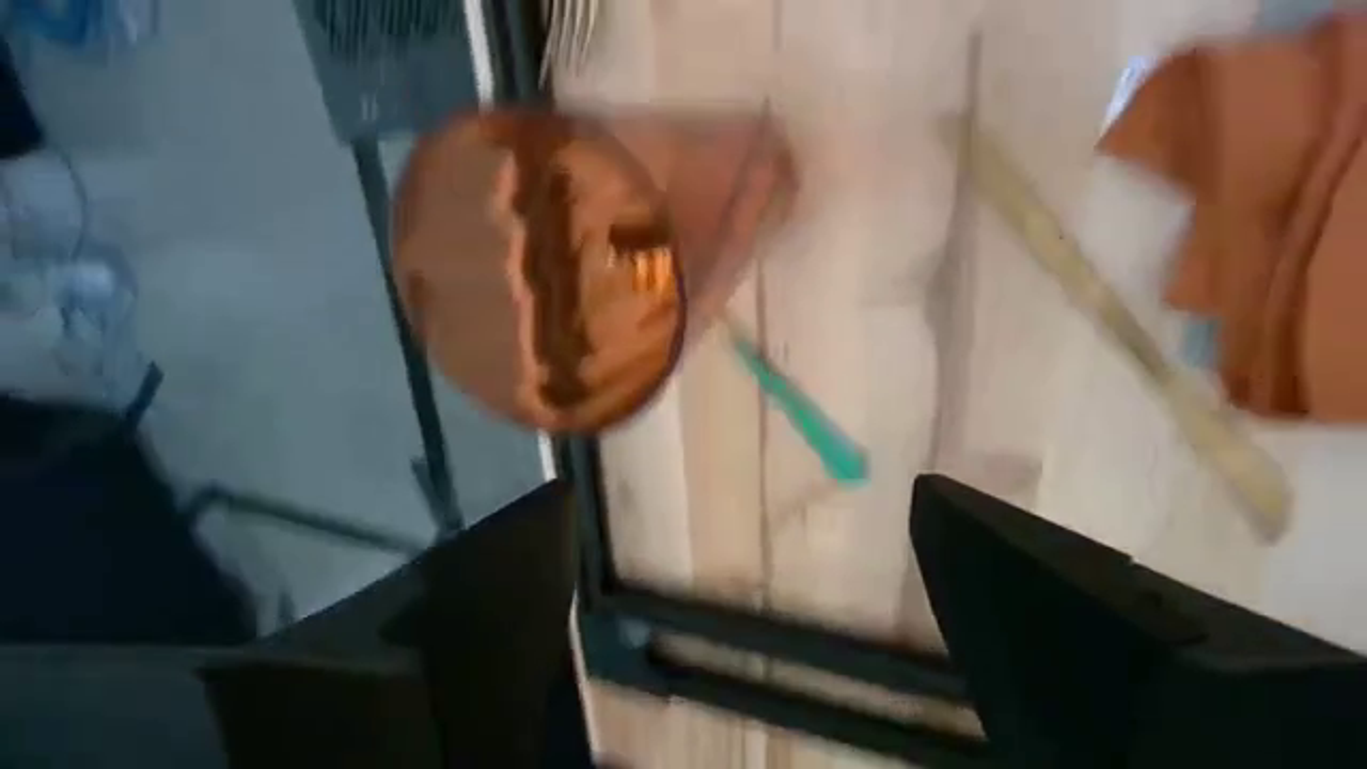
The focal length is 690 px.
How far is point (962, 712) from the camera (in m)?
0.374
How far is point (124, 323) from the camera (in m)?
1.976
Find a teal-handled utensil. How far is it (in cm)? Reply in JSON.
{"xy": [842, 456], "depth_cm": 33.9}
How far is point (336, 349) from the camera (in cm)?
167.4
